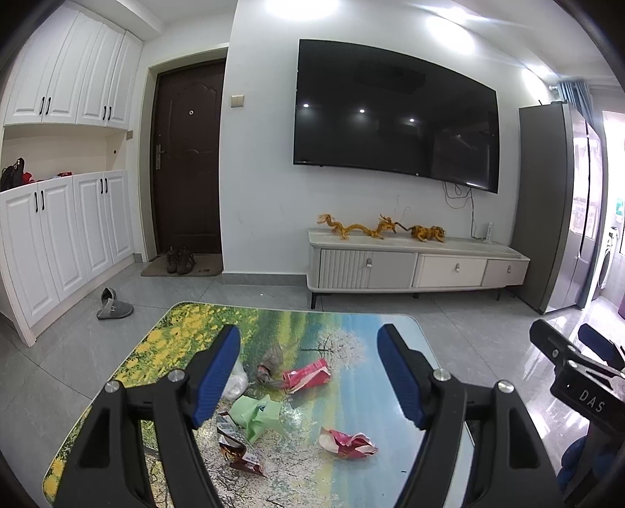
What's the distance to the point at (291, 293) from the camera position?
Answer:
The depth is 1.57 metres.
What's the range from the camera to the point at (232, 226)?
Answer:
I'd estimate 1.53 metres.
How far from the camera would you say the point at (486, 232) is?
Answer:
Roughly 1.55 metres.
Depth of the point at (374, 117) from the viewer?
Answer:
Roughly 1.22 metres from the viewpoint.
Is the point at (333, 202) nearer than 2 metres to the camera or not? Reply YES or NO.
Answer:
YES
